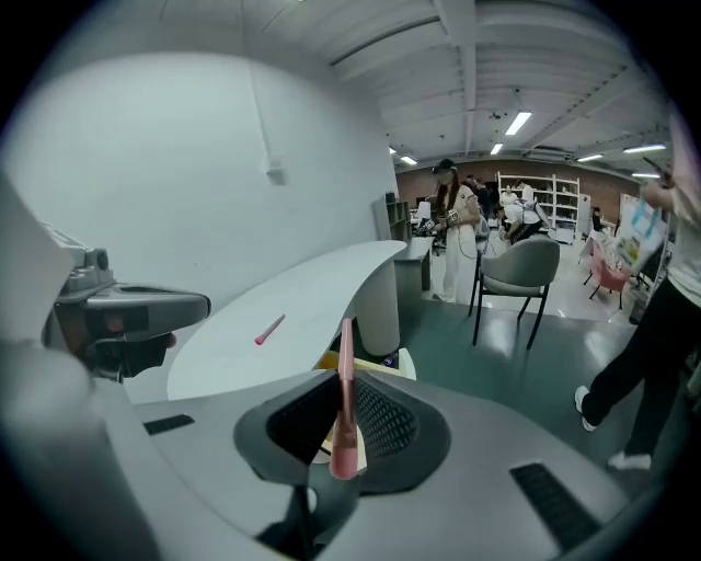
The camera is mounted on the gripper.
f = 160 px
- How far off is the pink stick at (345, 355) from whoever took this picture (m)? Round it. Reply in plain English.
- The distance from the camera to the pink stick at (345, 355) is 0.12 metres.
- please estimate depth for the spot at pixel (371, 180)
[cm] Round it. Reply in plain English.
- Along the camera's viewing axis, the spot at pixel (371, 180) is 156 centimetres out.
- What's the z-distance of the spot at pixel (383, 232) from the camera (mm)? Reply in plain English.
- The camera is separated from the spot at pixel (383, 232) by 1650 millimetres.
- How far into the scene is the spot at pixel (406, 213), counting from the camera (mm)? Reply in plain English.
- In this image, the depth of the spot at pixel (406, 213) is roughly 2034 millimetres.
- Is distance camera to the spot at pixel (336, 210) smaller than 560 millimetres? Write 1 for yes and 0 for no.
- 0
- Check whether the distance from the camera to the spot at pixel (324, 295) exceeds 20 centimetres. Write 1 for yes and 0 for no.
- 1
